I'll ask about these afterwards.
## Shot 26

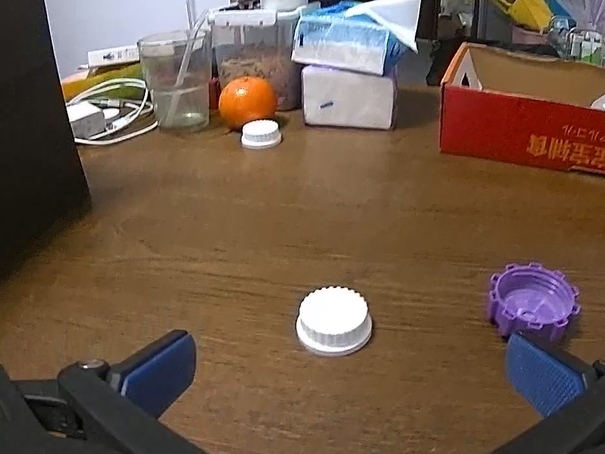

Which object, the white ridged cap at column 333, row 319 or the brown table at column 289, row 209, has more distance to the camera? The brown table is further.
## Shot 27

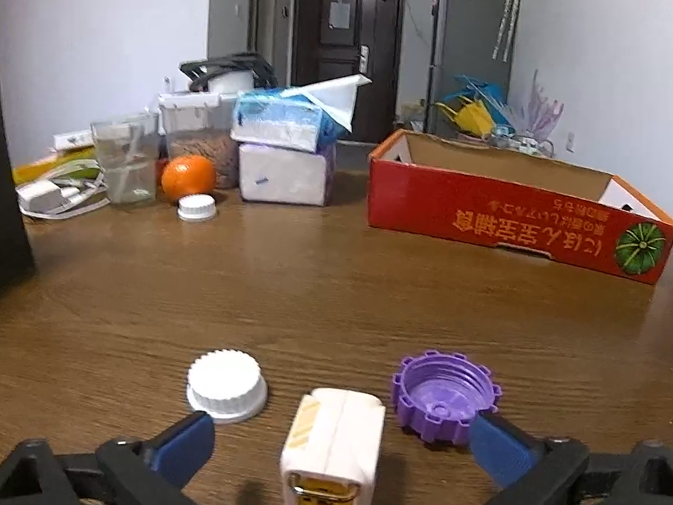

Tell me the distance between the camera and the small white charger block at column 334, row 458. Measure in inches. It's 5.6 inches away.
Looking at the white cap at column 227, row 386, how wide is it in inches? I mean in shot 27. I'd estimate 1.6 inches.
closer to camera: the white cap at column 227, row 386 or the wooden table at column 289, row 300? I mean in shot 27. Going with the white cap.
